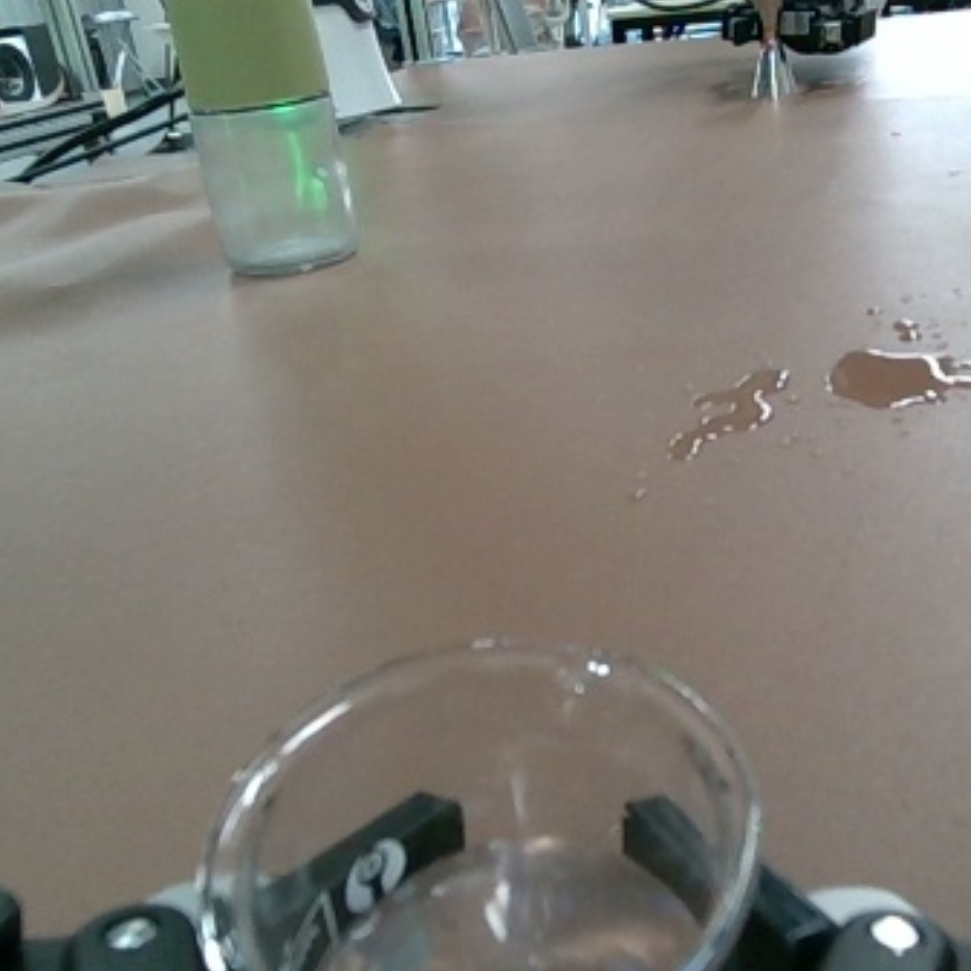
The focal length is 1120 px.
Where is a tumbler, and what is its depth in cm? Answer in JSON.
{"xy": [484, 879], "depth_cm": 14.1}
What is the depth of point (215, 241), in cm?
65.8
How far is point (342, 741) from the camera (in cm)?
13.6
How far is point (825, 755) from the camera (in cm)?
19.8
